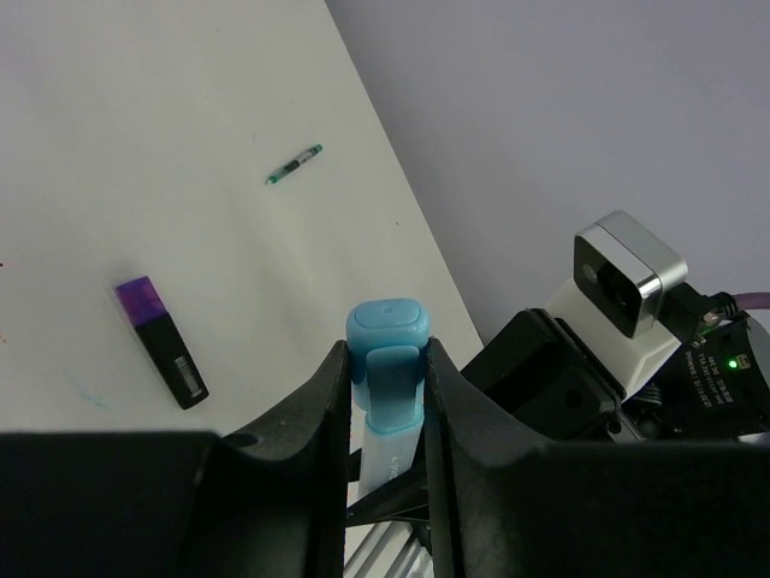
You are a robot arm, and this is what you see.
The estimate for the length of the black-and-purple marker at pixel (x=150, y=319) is 10 cm.
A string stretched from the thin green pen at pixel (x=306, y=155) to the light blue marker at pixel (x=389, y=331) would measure 48 cm.
